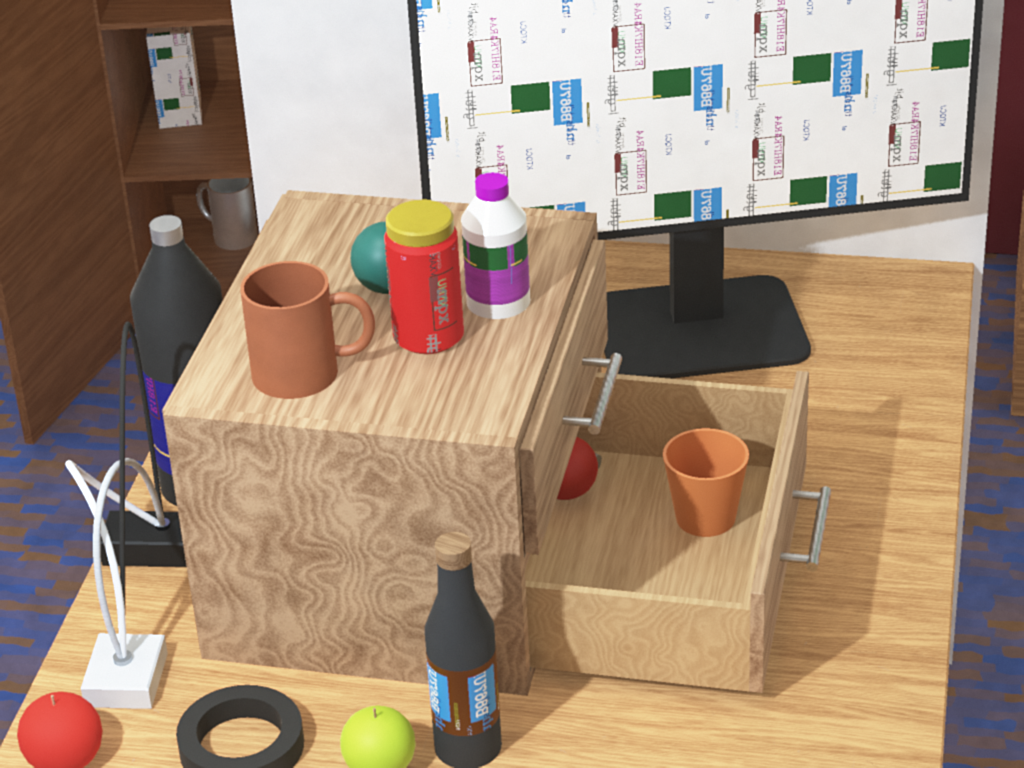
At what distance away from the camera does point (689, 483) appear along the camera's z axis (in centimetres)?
233.3

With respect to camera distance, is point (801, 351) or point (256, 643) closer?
point (256, 643)

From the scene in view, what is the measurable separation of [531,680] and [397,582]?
16.4 cm

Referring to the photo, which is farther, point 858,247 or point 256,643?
point 858,247

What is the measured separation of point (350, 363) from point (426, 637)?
260 millimetres

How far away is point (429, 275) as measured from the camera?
2135 millimetres

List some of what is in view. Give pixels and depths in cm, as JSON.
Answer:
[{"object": "bottle", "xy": [495, 250], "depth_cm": 218.8}]

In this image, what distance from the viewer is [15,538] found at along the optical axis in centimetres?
343.1

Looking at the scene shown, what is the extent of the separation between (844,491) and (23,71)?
58.20 inches

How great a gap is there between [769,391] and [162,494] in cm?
62.3

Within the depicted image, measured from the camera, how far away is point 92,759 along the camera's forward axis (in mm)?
2171

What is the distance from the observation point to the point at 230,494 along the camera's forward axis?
7.112 feet

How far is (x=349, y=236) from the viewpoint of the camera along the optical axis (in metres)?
2.357

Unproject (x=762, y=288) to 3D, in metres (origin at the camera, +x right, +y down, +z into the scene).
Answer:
(0.279, -0.107, 2.744)

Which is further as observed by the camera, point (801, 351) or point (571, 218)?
point (801, 351)

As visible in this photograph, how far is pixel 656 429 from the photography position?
246.8 centimetres

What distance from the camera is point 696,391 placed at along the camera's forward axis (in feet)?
7.974

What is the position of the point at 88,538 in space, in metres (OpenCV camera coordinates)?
(-0.589, 0.215, 3.424)
